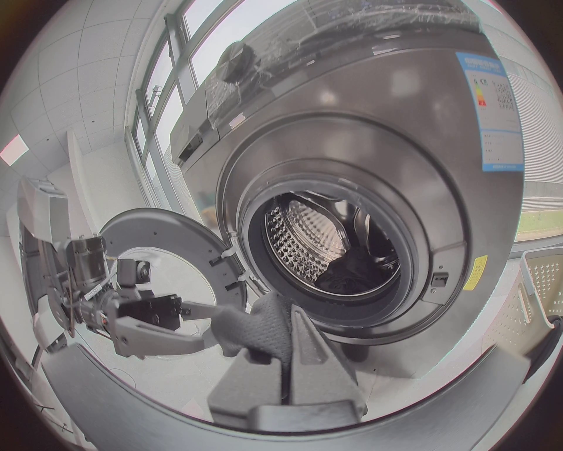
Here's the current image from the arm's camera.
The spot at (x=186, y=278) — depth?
Maybe 300 mm.
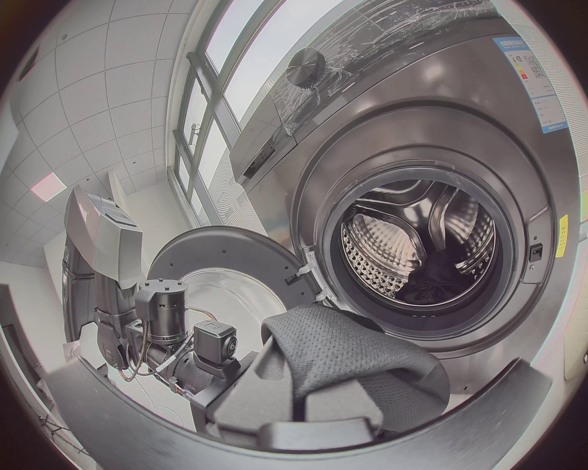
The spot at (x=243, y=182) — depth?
Maybe 372 mm.
